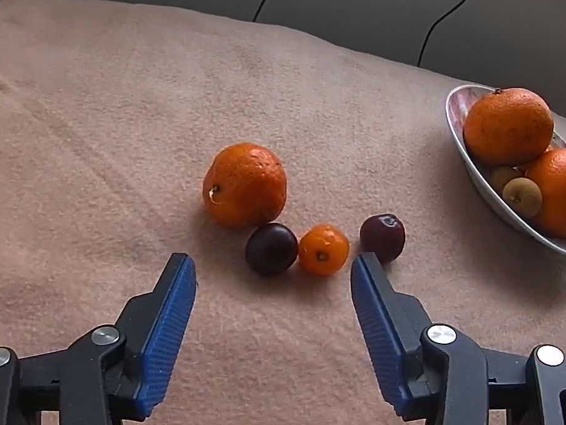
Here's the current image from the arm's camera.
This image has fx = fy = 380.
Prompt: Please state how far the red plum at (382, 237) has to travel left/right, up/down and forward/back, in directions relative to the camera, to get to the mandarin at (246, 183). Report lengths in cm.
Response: left by 6.6cm / up by 2.8cm / back by 1.8cm

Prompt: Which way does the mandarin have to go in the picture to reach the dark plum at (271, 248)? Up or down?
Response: down

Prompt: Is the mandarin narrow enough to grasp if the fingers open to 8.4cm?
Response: yep

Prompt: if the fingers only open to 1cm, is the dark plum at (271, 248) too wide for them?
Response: yep

